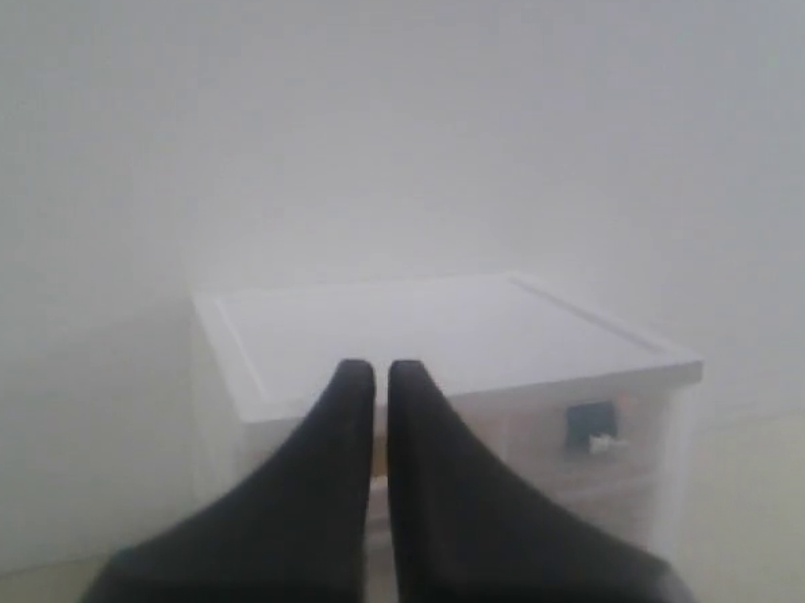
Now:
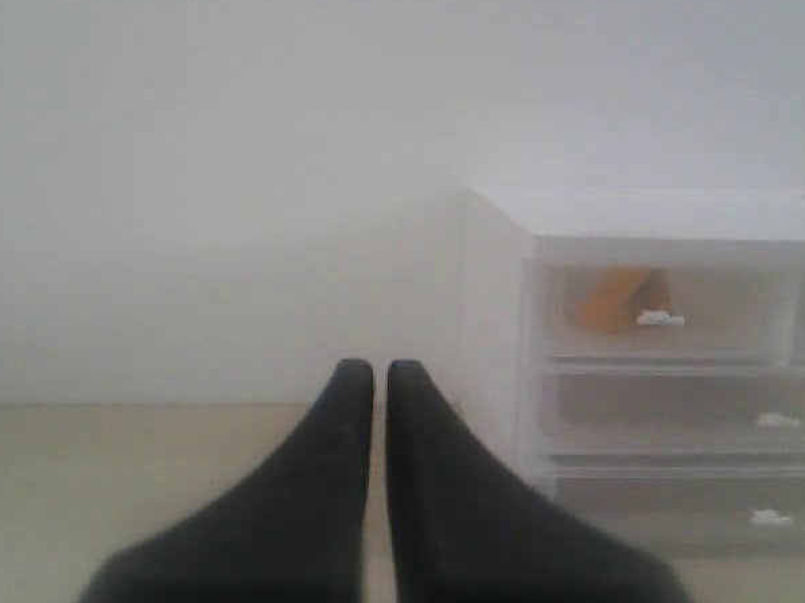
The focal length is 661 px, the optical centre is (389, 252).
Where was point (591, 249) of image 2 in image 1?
hidden
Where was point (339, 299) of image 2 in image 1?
[44, 442]
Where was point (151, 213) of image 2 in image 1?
out of view
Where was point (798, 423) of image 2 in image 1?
hidden
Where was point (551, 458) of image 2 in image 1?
out of view
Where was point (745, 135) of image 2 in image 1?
[468, 225]
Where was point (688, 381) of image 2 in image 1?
hidden
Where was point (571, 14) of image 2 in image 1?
[292, 113]
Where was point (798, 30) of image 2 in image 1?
[508, 127]
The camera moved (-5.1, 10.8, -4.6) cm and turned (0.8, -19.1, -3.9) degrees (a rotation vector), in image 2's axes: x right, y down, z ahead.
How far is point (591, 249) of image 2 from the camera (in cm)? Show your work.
In image 1: hidden, so can't triangulate
Estimated depth ≈ 42.1 cm
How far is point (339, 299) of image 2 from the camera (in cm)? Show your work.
In image 1: (44, 442)
Lens distortion: small
Without the rotation = (44, 442) rotated by (-0.8, 19.1, 3.9) degrees = (279, 417)
Parallax in y = 417 − 299 = 118 px
Pixels from centre = 417 − 252 = 165 px
Depth = (focal length × move down − pixels from centre × move ahead) / parallax = (661 × 10.8 − 165 × (-4.6)) / 118 = (7138.8 − (-759)) / 118 = 7897.8 / 118 = 66.9 cm
